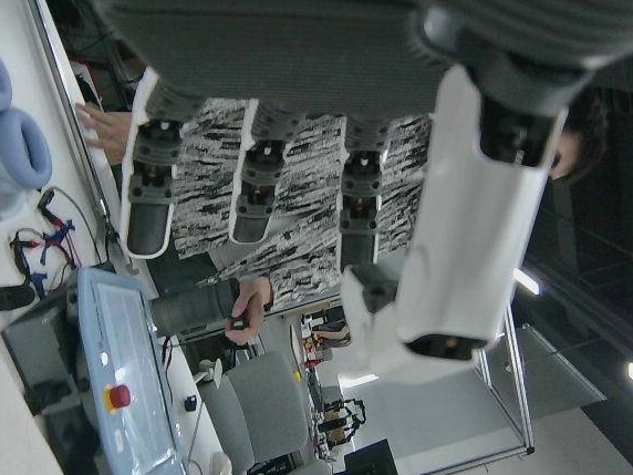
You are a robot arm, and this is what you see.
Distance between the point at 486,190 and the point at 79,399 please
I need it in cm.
65.9 centimetres
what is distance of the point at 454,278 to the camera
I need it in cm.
8.4 centimetres
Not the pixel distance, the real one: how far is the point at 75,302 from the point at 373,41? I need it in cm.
64.6 centimetres
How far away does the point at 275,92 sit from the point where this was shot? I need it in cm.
9.0 centimetres
